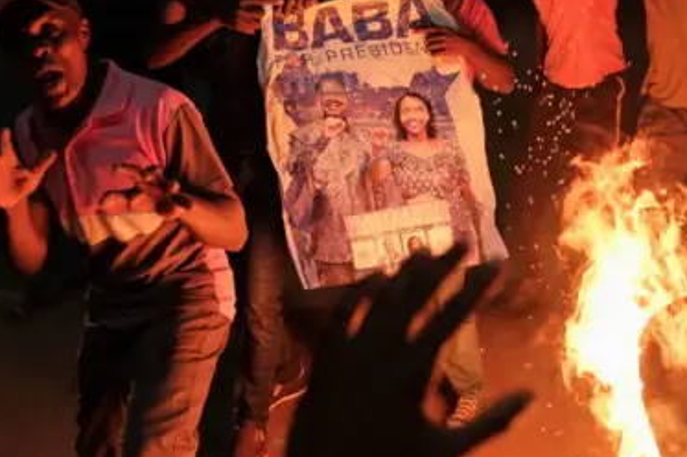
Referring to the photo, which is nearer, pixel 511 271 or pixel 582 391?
pixel 582 391

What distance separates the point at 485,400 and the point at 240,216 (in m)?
1.92

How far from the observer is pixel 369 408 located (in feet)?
6.15

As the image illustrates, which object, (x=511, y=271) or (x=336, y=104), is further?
(x=511, y=271)

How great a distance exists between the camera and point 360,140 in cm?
438

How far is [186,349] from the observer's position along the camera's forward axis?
324cm

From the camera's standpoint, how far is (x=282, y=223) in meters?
4.44

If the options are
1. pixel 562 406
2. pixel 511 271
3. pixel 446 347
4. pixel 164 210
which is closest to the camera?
pixel 446 347

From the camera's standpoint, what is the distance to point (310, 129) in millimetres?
4344

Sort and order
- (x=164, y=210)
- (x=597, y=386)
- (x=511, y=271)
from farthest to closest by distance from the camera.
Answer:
(x=511, y=271)
(x=597, y=386)
(x=164, y=210)

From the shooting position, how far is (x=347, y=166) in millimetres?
4364

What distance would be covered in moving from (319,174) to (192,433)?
1456 millimetres

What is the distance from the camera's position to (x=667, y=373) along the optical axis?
409 centimetres

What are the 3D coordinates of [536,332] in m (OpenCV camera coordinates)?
(0.98, 0.53, 5.81)

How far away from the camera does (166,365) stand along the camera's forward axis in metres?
3.20

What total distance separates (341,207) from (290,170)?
0.81ft

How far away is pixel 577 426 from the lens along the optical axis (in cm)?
474

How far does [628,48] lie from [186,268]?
1322 centimetres

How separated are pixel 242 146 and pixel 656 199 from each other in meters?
2.01

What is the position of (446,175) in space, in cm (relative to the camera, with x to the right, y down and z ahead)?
(40, -21, 441)

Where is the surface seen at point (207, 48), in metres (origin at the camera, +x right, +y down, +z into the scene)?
(-0.55, -0.72, 4.45)

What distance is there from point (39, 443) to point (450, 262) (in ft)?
10.3

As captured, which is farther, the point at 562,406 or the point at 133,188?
the point at 562,406
